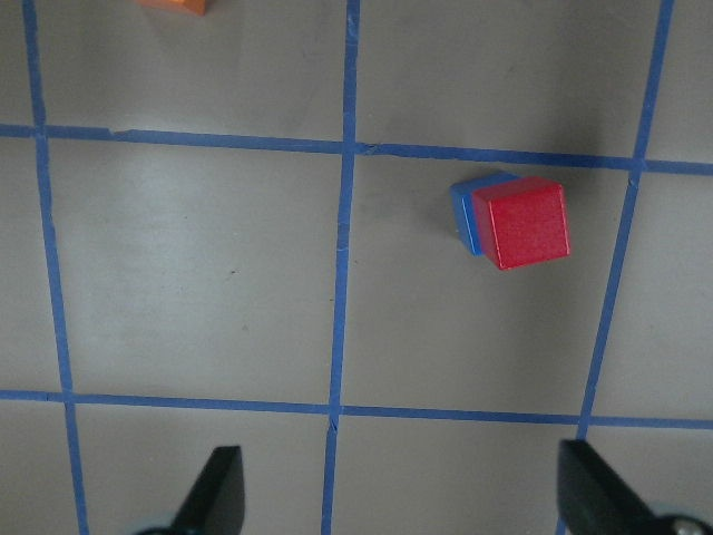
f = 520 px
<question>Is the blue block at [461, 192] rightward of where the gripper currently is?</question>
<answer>Yes</answer>
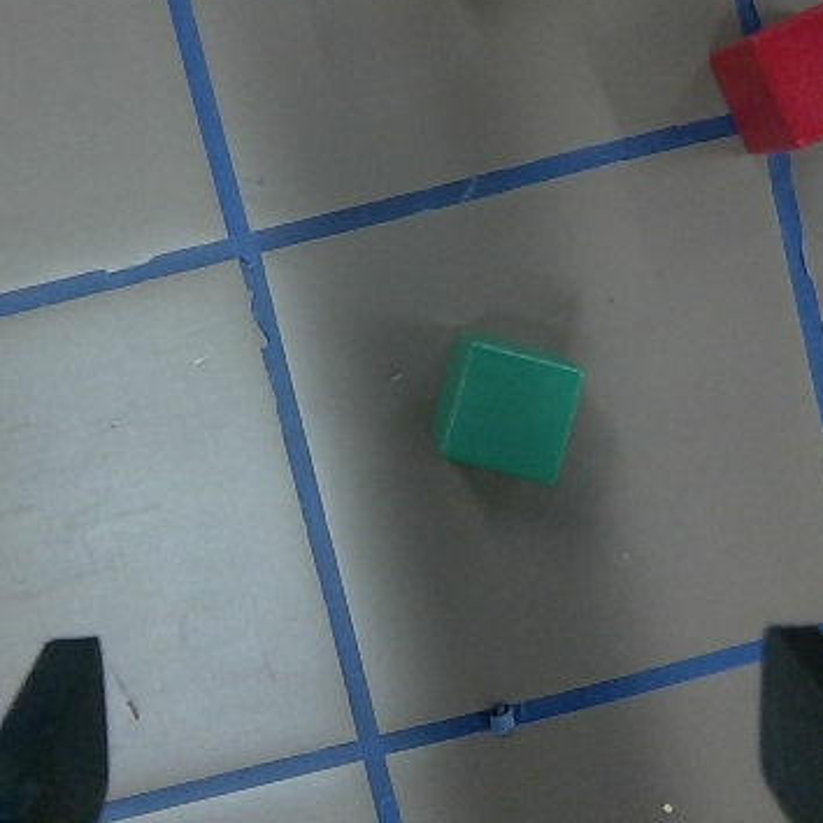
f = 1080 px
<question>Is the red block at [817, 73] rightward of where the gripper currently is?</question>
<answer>Yes</answer>
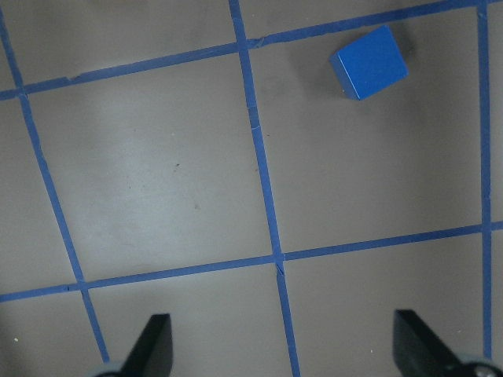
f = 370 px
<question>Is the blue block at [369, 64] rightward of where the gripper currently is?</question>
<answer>Yes</answer>
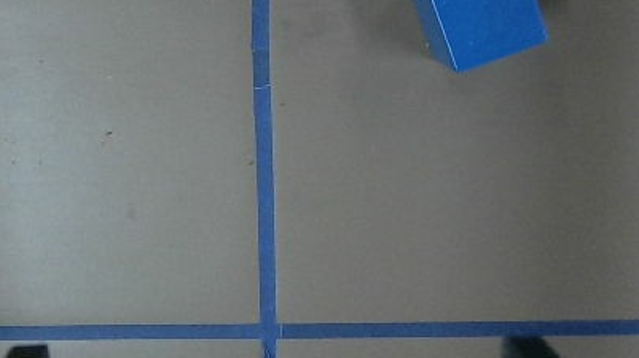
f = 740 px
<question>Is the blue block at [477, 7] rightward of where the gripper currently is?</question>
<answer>Yes</answer>
